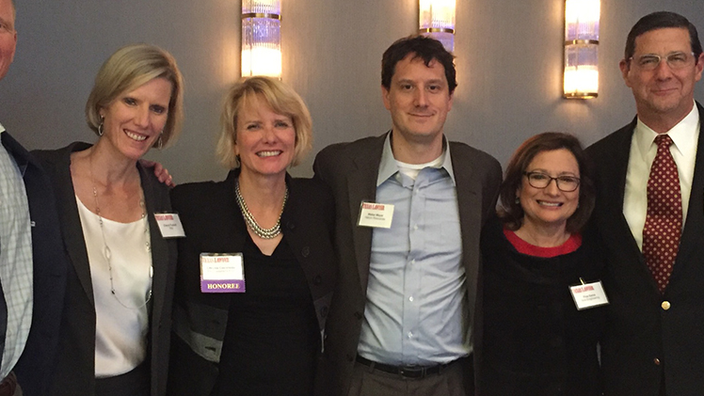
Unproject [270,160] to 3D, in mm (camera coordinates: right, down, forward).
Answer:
(-264, -122, 2237)

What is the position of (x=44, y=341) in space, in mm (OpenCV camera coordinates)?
(-836, 391, 1885)

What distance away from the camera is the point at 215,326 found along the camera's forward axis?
211cm

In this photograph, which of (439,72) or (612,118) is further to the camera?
(612,118)

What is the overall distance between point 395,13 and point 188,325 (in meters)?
2.20

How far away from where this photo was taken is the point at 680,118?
2.30m

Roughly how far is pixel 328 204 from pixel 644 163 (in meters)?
1.08

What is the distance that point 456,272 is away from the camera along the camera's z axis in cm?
238

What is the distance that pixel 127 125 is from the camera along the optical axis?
2137 millimetres

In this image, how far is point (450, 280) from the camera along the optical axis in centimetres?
236

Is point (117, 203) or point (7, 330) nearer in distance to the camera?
point (7, 330)

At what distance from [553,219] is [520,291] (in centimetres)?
26

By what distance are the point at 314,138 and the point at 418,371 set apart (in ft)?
5.52

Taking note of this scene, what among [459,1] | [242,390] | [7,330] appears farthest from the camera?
[459,1]

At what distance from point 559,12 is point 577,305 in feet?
8.05

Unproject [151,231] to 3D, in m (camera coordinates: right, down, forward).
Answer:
(-0.63, 0.11, 2.18)

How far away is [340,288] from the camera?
93.2 inches

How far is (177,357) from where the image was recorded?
2228 mm

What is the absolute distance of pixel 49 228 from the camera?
6.33 feet

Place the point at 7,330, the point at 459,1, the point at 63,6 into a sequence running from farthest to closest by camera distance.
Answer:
the point at 459,1, the point at 63,6, the point at 7,330

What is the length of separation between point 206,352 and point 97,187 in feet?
2.04

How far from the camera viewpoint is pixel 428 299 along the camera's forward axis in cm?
232

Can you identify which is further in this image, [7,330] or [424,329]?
[424,329]
